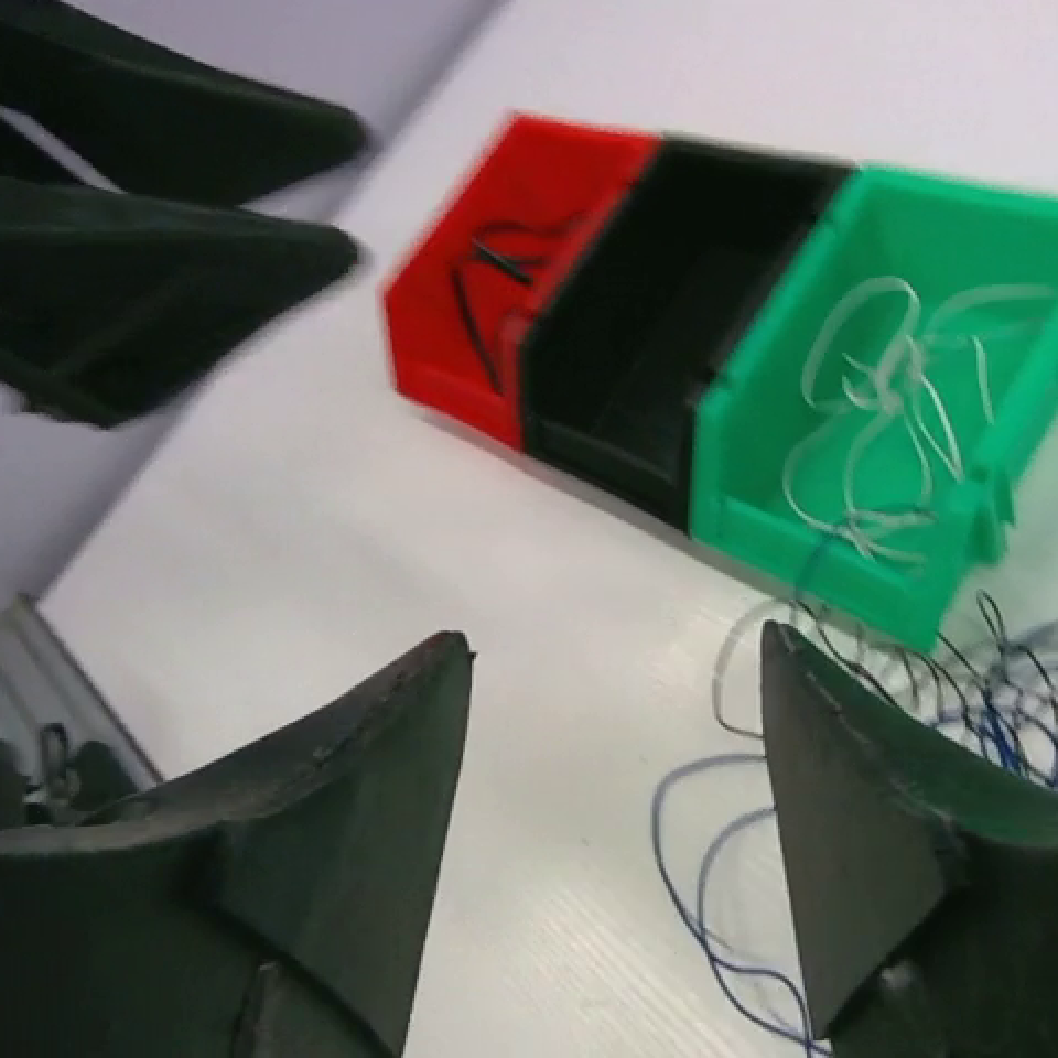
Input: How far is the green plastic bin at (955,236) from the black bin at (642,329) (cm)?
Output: 17.8 centimetres
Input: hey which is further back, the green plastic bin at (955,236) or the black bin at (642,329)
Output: the black bin
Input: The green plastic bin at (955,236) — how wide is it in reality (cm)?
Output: 12.6 centimetres
